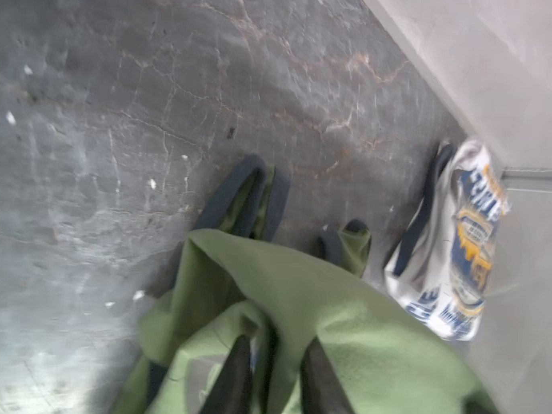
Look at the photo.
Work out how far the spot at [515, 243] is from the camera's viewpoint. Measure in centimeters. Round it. roughly 55 centimeters
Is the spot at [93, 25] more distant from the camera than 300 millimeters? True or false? false
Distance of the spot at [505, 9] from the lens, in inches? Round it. roughly 10 inches
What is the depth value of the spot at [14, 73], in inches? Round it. roughly 5 inches
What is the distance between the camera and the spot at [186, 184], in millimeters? roughly 189 millimeters
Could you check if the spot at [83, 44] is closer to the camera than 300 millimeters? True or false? true
